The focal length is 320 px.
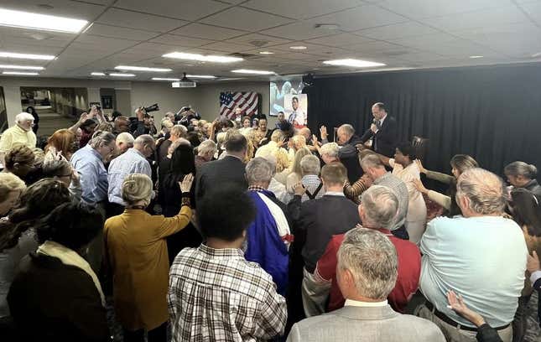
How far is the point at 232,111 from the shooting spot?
12430 millimetres

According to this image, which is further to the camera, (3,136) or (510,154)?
(510,154)

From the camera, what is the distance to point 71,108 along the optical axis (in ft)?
42.3

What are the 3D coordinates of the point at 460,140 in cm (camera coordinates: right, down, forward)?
(384, -62, 645)

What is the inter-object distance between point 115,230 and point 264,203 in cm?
88

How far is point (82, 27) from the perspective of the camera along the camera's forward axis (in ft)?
10.2

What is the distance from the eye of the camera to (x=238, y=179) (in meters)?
2.61

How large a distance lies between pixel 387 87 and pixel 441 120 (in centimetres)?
151

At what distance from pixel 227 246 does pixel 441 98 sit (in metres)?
6.83

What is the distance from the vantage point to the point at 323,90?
9016 millimetres

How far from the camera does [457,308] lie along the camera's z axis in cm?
142

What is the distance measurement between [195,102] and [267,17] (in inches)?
472

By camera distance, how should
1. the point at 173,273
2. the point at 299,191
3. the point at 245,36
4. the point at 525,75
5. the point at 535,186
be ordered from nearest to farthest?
the point at 173,273 → the point at 299,191 → the point at 535,186 → the point at 245,36 → the point at 525,75

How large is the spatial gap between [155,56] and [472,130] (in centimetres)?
600

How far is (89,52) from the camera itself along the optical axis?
4750mm

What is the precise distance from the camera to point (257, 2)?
2.31m

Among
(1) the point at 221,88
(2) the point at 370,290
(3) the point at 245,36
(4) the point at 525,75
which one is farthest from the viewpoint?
(1) the point at 221,88

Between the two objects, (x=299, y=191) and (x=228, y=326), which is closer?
(x=228, y=326)

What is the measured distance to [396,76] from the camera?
735 cm

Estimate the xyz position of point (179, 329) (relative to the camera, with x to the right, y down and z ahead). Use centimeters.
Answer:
(-35, 61, 124)

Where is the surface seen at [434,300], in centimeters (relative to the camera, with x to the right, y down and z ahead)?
(82, 65, 159)

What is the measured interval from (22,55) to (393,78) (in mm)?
7234

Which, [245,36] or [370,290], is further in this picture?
[245,36]
